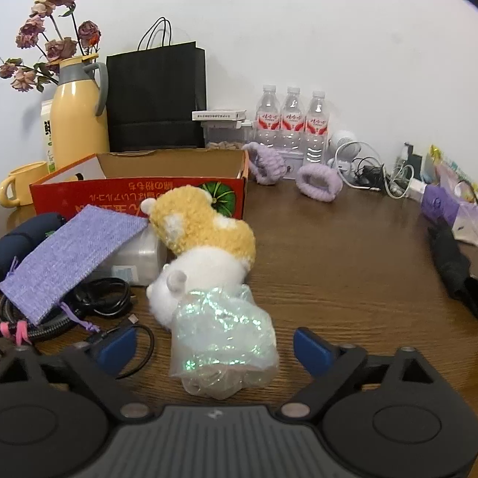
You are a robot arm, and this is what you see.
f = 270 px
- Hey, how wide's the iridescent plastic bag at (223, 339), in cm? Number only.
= 5.7
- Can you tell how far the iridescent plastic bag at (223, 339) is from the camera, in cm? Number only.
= 13.6
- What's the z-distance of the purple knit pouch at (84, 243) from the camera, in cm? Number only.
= 23.1
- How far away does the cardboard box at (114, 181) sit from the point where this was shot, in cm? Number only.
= 32.3
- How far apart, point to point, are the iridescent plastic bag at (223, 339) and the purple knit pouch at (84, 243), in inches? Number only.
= 6.6
